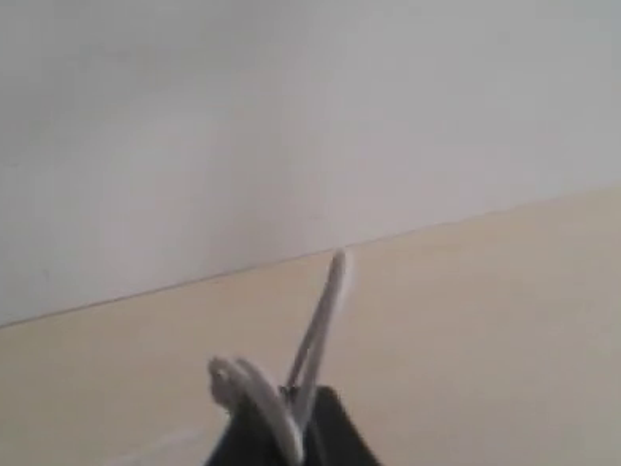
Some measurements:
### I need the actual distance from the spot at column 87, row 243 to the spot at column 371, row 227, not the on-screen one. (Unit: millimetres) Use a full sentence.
Taking depth into account, the spot at column 87, row 243 and the spot at column 371, row 227 are 277 mm apart.

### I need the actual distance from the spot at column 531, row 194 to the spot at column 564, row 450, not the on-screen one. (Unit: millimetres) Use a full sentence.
Taking depth into account, the spot at column 531, row 194 and the spot at column 564, row 450 are 339 mm apart.

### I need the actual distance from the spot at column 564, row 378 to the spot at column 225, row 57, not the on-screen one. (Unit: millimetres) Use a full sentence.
Taking depth into account, the spot at column 564, row 378 and the spot at column 225, row 57 are 369 mm apart.

